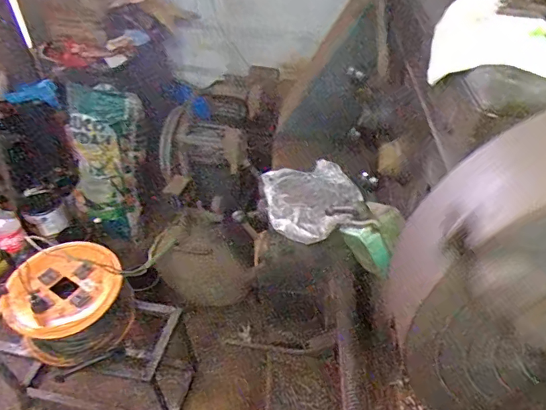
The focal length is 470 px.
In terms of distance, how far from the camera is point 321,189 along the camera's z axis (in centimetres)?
105.5

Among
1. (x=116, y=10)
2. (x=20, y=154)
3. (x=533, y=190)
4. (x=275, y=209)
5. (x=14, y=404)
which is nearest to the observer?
(x=533, y=190)

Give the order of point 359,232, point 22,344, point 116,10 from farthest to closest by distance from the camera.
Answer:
1. point 116,10
2. point 22,344
3. point 359,232

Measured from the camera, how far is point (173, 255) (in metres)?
1.403

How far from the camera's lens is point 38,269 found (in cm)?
120.5

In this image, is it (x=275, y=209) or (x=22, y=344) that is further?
(x=22, y=344)

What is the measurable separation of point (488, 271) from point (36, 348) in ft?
4.064

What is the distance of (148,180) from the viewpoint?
69.66 inches

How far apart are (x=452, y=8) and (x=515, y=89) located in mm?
216

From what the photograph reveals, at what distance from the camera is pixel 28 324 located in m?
1.143

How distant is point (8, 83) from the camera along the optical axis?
1.732 m

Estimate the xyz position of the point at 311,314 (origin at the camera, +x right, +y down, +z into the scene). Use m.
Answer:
(0.096, 0.274, 1.169)

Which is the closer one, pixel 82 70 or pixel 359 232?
pixel 359 232

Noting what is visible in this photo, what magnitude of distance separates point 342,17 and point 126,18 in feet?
2.799

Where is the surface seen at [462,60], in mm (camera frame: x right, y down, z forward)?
(254, -193, 615)

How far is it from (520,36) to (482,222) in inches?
13.40

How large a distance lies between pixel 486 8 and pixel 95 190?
1523 millimetres

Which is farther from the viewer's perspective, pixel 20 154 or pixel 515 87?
pixel 20 154

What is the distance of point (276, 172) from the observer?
3.496 ft

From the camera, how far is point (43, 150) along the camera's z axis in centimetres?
178.5

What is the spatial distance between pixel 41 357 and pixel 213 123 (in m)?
0.776

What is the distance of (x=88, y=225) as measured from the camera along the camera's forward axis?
71.50 inches

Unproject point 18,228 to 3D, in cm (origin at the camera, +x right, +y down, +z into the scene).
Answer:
(-93.1, 8.7, 177.5)
